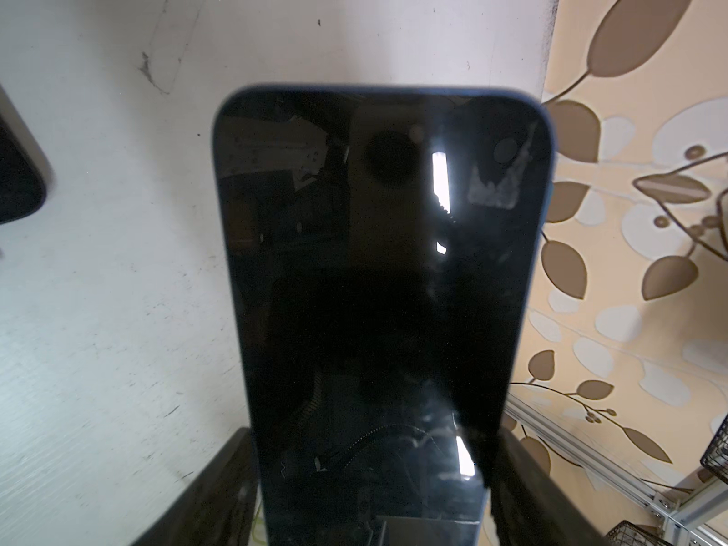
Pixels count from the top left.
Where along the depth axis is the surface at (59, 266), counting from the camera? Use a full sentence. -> The range from the camera to the surface at (59, 266) is 13.9 centimetres.
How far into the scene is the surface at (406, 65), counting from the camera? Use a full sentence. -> Looking through the camera, the surface at (406, 65) is about 23.0 centimetres away.
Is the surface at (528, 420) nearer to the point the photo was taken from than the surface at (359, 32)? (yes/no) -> No.
